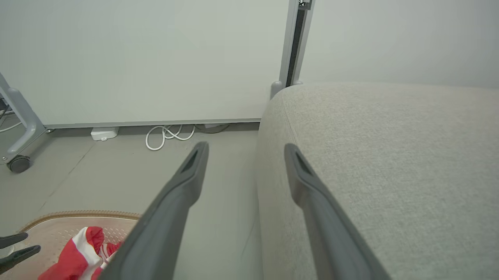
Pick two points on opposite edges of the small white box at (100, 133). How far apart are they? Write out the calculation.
Actual span ≈ 9.8 cm
Endpoints: (91, 134), (117, 133)
Span in the image = √((117 − 91)² + (134 − 133)²) = 26 px
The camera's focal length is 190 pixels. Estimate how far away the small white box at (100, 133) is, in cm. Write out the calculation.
Distance from the camera = focal length × actual span ÷ span in the image = 190 × 9.8 ÷ 26 = 71.6 cm
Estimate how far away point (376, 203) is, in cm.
17.9
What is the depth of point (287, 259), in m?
0.200
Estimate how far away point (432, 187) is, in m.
0.183
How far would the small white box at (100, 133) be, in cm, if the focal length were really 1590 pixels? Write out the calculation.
Distance from the camera = focal length × actual span ÷ span in the image = 1590 × 9.8 ÷ 26 = 599.3 cm
